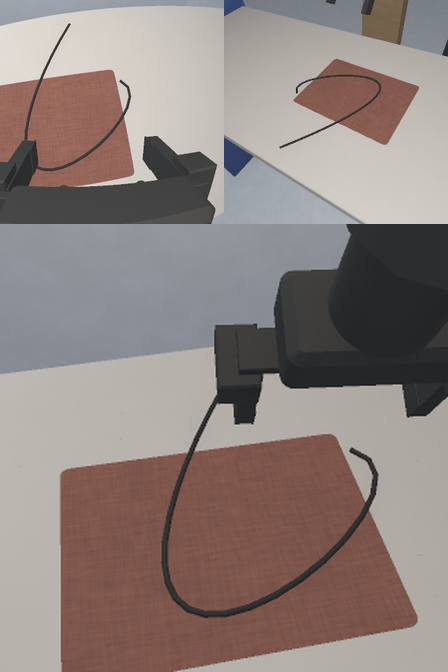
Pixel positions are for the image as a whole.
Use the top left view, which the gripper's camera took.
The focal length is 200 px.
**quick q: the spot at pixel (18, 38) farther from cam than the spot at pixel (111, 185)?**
Yes.

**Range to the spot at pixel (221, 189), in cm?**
37.8 centimeters.

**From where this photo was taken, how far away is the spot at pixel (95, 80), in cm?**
38.6 centimeters.

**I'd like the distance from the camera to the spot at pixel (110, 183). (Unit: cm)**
34.5 centimeters.

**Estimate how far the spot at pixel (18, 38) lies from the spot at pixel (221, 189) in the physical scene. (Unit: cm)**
57.4 centimeters.

